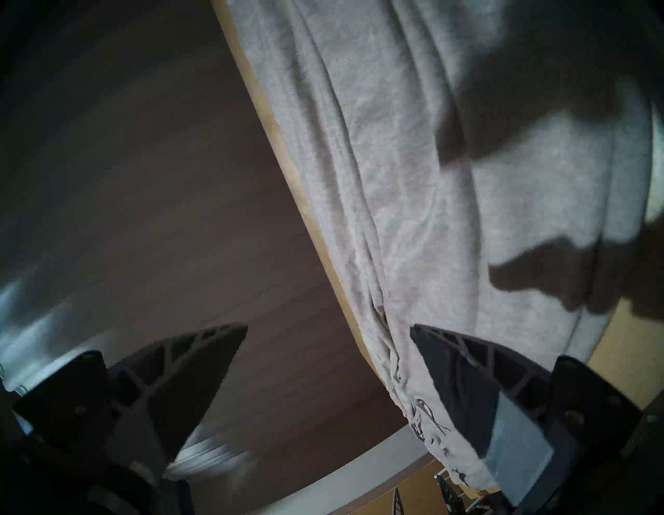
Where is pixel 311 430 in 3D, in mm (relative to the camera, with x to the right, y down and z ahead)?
(-148, 1558, 2102)

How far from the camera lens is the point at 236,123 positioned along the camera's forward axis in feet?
2.86

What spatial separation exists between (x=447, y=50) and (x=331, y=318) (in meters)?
1.59

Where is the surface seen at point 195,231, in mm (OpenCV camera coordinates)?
(-539, -98, 993)

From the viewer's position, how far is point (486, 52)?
73 millimetres

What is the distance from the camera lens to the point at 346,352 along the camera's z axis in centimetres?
183.8

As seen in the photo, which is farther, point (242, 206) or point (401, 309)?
point (242, 206)

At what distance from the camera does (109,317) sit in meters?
0.99

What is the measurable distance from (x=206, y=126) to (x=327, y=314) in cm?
117.1

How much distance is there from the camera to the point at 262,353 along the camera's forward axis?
1.49m

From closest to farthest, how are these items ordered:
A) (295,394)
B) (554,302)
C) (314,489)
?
1. (554,302)
2. (314,489)
3. (295,394)

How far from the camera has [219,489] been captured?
1839mm

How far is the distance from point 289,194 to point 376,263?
898 millimetres

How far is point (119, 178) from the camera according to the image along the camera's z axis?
78.5 cm

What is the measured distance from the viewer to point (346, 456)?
193.5 centimetres

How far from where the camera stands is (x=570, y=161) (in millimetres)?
68

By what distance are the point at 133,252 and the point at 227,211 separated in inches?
16.20

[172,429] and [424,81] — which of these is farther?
[424,81]

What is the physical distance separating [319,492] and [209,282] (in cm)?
136.3

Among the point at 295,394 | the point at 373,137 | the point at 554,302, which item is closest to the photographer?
the point at 554,302

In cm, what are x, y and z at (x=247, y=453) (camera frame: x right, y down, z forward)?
(-72.7, 176.9, 201.9)

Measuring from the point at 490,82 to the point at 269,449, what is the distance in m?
2.74

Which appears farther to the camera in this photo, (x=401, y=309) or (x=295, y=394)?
(x=295, y=394)
